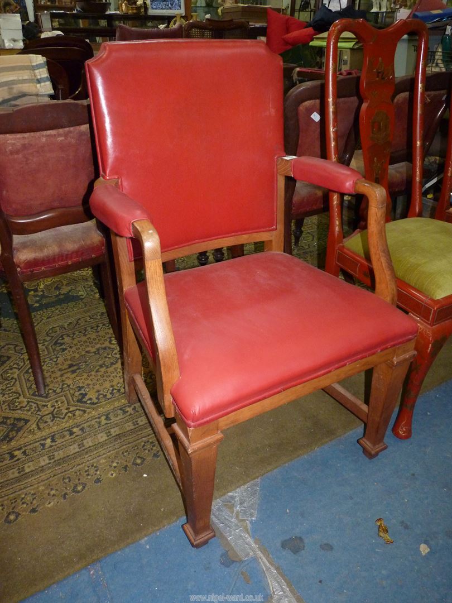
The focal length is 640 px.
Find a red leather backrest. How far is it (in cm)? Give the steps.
Pixel: (191, 132)
Endpoints: (135, 42), (255, 231)
Span in pixels = √((255 - 135)² + (231 - 42)²) = 224 px
Real span ≈ 64.2 cm
Depth = focal length · real span / span in pixels = 640 · 64.2 / 224 = 183.4 cm
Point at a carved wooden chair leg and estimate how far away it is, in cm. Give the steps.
Pixel: (198, 477)
Endpoints: (197, 427), (200, 545)
Span in pixels = √((200 - 197)² + (545 - 427)²) = 118 px
Real span ≈ 29.8 cm
Depth = focal length · real span / span in pixels = 640 · 29.8 / 118 = 161.6 cm
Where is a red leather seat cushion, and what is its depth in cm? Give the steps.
Pixel: (263, 330)
Endpoints: (144, 341), (412, 320)
Span in pixels = √((412 - 144)² + (341 - 320)²) = 269 px
Real span ≈ 69.9 cm
Depth = focal length · real span / span in pixels = 640 · 69.9 / 269 = 166.3 cm
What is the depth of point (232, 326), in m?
1.64
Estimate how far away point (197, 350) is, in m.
1.56
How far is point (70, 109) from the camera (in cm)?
201.8
